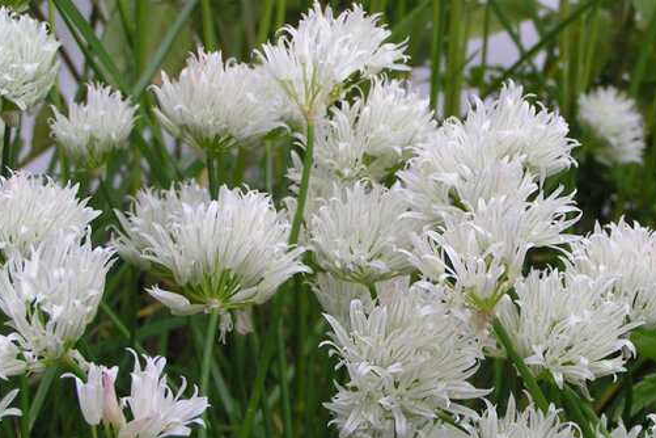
How much farther into the scene does the spot at (250, 100) lie than the spot at (420, 365)?
Answer: Roughly 78 millimetres.
Please give distance of the pink tinged bud at (111, 403) from the spot at (250, 100).
Answer: Around 143 millimetres.
quick q: the pink tinged bud at (111, 403) under 200 millimetres from the cam? (yes/no)
Answer: no
What's the depth to the spot at (372, 142)?
Answer: It's roughly 458 millimetres from the lens.
How much distance separates the camera from the spot at (546, 234)?
Answer: 402 millimetres from the camera.
